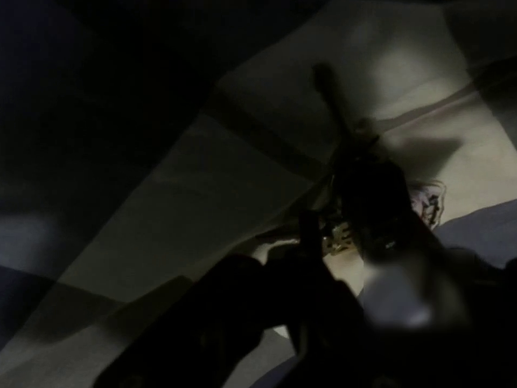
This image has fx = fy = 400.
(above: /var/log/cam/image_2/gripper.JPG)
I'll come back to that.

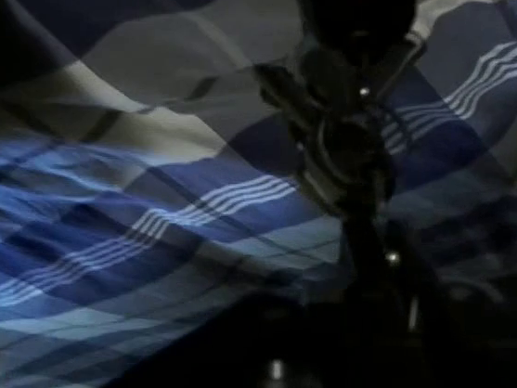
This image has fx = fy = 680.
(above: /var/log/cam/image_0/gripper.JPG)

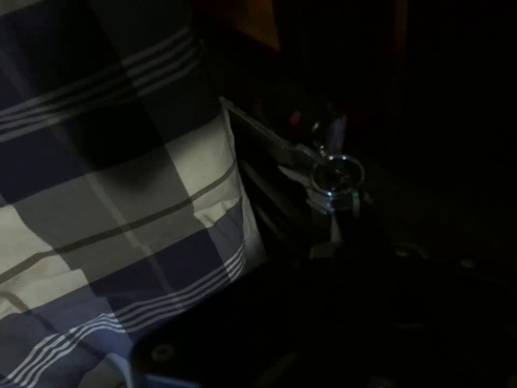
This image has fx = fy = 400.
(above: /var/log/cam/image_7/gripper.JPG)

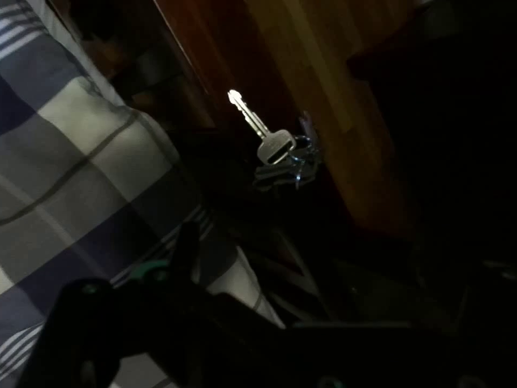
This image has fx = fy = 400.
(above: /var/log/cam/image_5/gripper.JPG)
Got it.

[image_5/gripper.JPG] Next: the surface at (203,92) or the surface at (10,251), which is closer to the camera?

That would be the surface at (203,92).

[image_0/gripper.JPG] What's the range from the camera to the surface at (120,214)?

Estimated at 594 millimeters.

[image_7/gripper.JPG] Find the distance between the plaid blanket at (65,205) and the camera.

The depth is 409 millimeters.

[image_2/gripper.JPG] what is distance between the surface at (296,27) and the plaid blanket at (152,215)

Estimated: 77 millimeters.

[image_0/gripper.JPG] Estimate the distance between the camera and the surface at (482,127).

It's about 556 millimeters away.

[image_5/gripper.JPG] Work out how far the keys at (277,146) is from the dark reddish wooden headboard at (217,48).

Just about 83 millimeters.

